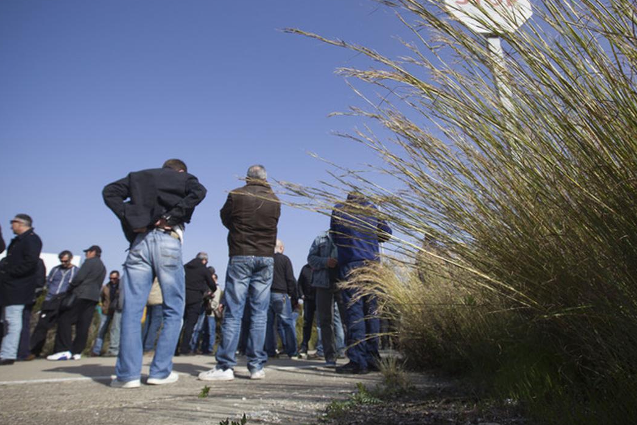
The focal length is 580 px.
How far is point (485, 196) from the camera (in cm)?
248.3
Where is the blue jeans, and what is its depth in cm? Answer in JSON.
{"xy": [135, 297], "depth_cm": 442.3}
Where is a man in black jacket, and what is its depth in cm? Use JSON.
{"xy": [151, 259], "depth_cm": 452.1}
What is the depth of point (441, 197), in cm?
250.0
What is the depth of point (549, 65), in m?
2.044
